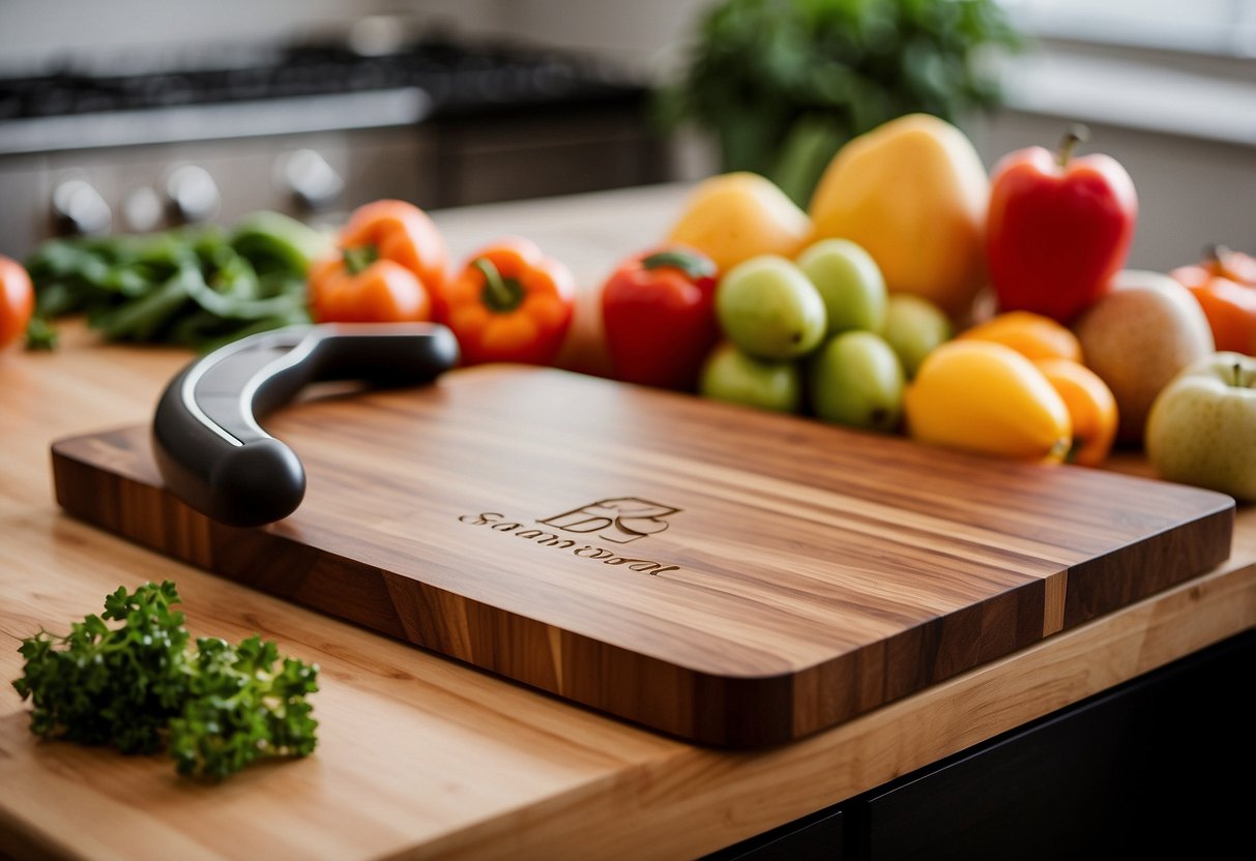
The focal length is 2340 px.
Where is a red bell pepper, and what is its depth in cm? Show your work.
Position in the image: (1056, 229)
Endpoints: (1033, 312), (1084, 130)
Size in pixels = √((1084 − 1033)² + (312 − 130)²) = 189 px
True size ≈ 9.8 cm
Depth = focal length × true size / size in pixels = 2340 × 9.8 / 189 = 121.3 cm
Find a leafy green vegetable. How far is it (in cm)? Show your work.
Position in the image: (169, 689)
Endpoints: (23, 656), (317, 721)
Size in pixels = √((317 − 23)² + (721 − 656)²) = 301 px
True size ≈ 11.5 cm
Depth = focal length × true size / size in pixels = 2340 × 11.5 / 301 = 89.4 cm
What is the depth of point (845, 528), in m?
1.030
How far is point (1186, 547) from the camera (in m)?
1.036
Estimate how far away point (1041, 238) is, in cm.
121.8
